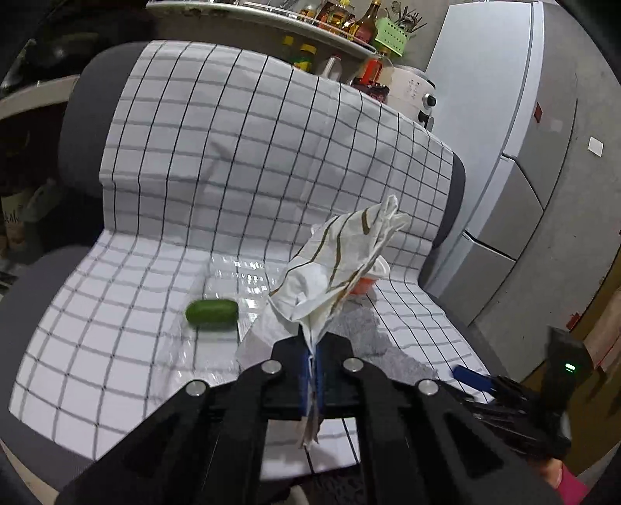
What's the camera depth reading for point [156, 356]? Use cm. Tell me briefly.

I'd estimate 19cm.

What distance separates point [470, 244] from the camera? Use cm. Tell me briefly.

Depth: 56cm.

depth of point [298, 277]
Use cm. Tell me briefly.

About 13cm.

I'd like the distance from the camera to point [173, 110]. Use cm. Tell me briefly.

About 26cm.

